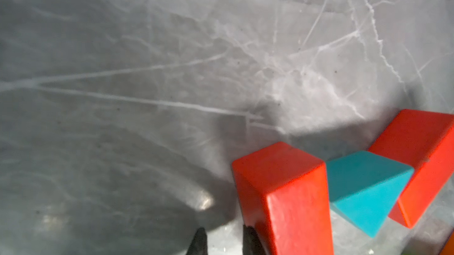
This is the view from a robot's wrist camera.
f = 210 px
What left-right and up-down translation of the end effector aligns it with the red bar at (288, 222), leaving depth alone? 2.0 centimetres to the right, 2.4 centimetres up
